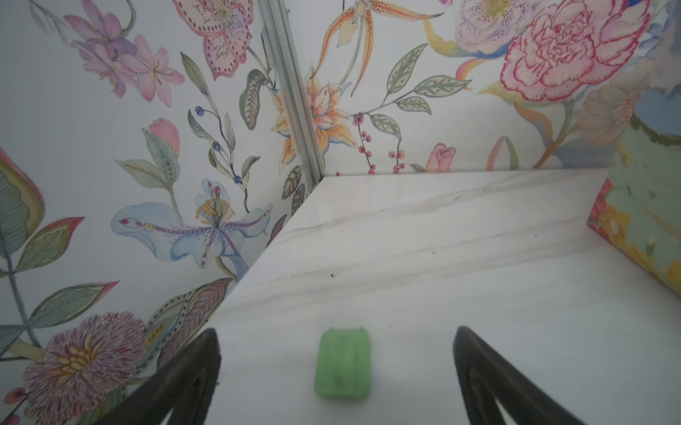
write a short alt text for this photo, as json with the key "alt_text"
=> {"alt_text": "a small block between two dark gripper fingers on a marbled surface, with flowery walls behind"}
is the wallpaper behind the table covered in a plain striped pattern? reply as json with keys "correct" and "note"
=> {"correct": false, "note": "the wallpaper has a floral pattern with flowers and leaves, not plain stripes"}
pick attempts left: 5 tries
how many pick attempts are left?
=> 5 tries
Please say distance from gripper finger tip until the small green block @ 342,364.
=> Approximately 12.3 centimetres
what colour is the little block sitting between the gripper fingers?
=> light green
